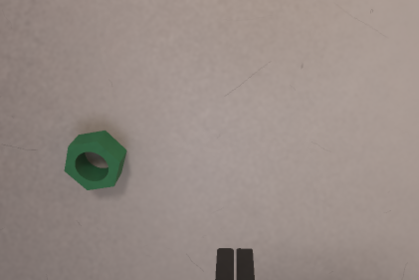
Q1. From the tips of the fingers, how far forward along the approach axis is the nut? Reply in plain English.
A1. Around 0.081 m forward.

